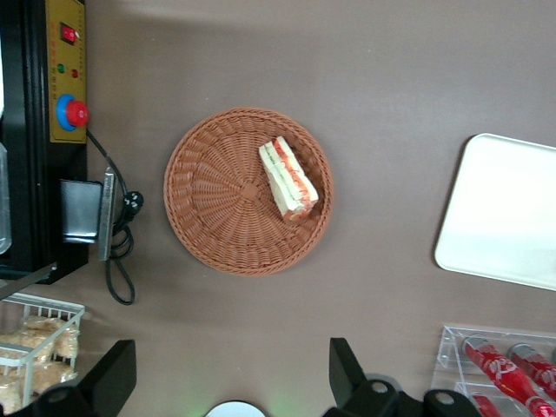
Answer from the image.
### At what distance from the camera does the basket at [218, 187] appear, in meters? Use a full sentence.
Relative to the camera, the basket at [218, 187] sits at a depth of 0.613 m.

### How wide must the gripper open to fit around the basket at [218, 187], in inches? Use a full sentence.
The basket at [218, 187] measures 11.6 in across.

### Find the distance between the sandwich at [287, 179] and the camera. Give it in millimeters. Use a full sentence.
Along the camera's viewing axis, the sandwich at [287, 179] is 524 mm out.

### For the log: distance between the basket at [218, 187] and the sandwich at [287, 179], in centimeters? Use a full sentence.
The straight-line distance between the basket at [218, 187] and the sandwich at [287, 179] is 15.3 cm.

